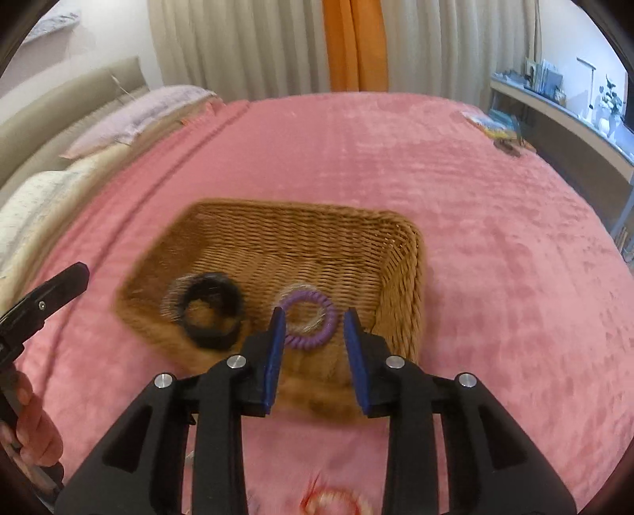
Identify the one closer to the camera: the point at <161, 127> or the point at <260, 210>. the point at <260, 210>
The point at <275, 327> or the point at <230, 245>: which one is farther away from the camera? the point at <230, 245>
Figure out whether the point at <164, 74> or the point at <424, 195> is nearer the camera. the point at <424, 195>
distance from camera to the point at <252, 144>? roughly 22.8 inches
